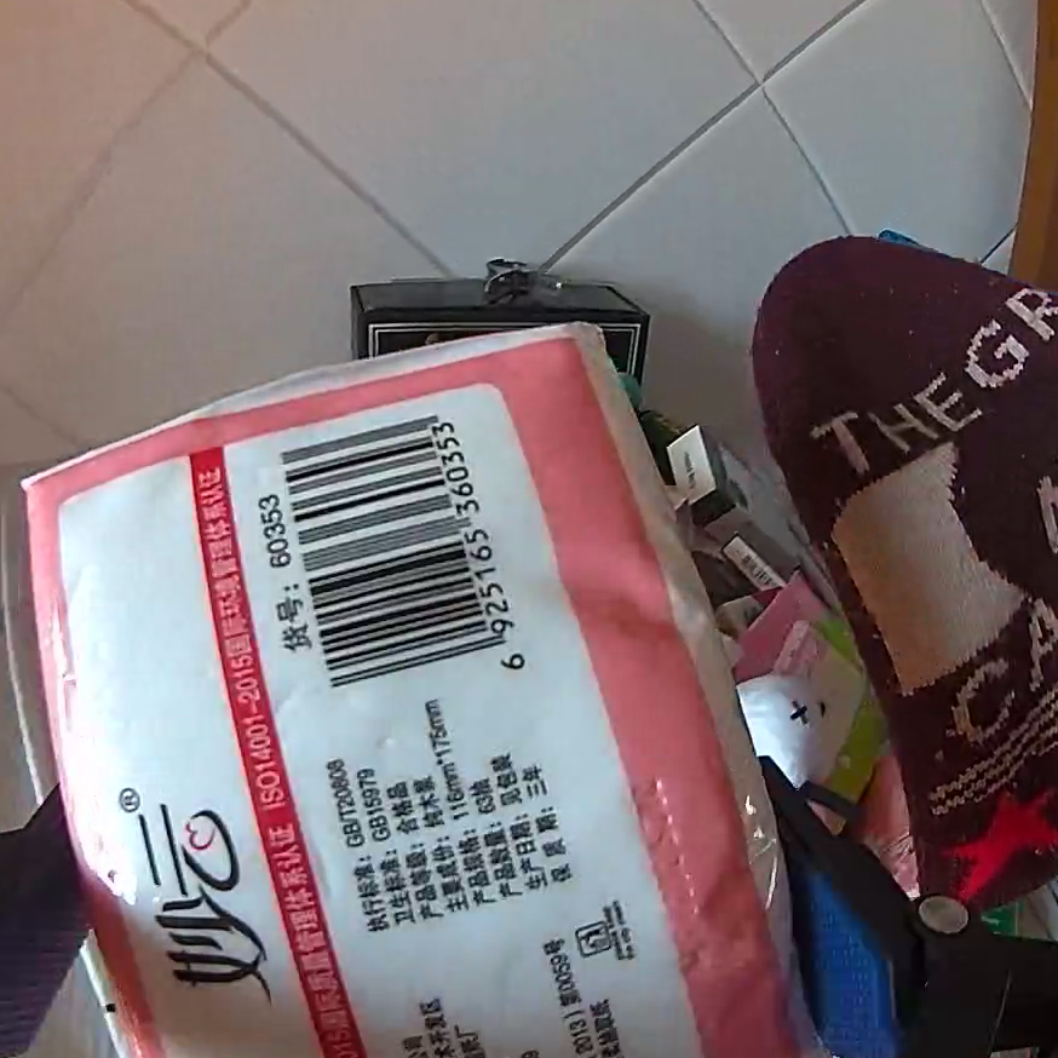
breadth of the barcode (millimetres): 21
physical length of the barcode (millimetres): 31
the barcode depth (from camera) (millimetres): 92
